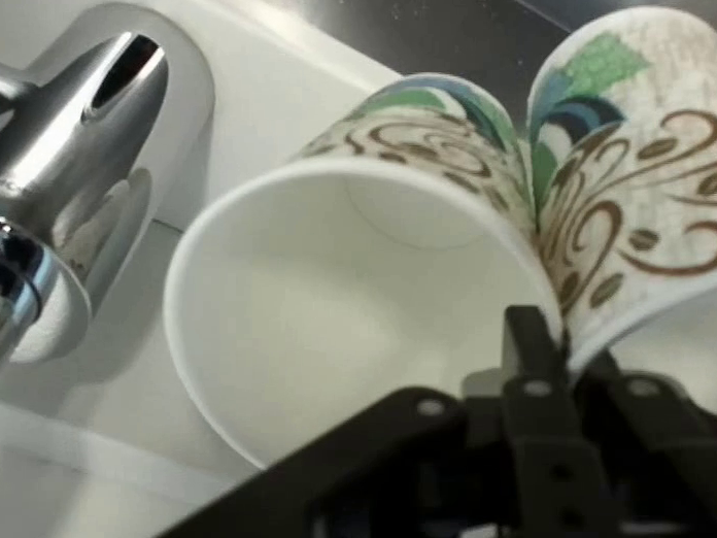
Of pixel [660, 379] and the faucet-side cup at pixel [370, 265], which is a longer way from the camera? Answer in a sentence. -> Between pixel [660, 379] and the faucet-side cup at pixel [370, 265], the greater distance from the camera belongs to the faucet-side cup at pixel [370, 265].
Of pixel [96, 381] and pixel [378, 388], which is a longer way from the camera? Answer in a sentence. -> Between pixel [96, 381] and pixel [378, 388], the greater distance from the camera belongs to pixel [96, 381].
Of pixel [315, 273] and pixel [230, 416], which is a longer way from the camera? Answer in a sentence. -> Between pixel [315, 273] and pixel [230, 416], the greater distance from the camera belongs to pixel [315, 273].
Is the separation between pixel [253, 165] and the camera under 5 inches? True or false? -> false
